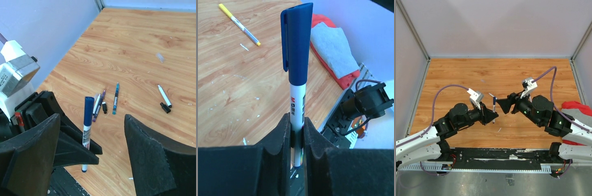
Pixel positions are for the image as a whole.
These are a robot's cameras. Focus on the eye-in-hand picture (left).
State the distance between the gripper fingertips and the white pen located at (x=164, y=94).
approx. 0.381 m
Which way is the loose black cap located at (x=165, y=108), left or right of the gripper jaws?
right
How far do the fingertips need to slide left or right to match up with the small black cap located at (x=104, y=108)?
right by 0.044 m
Distance the end effector must still advance to draw even with the loose black cap located at (x=165, y=108)?
approx. 0.180 m
Relative to my gripper, is the teal pen located at (x=115, y=97) on the left or the right?
right
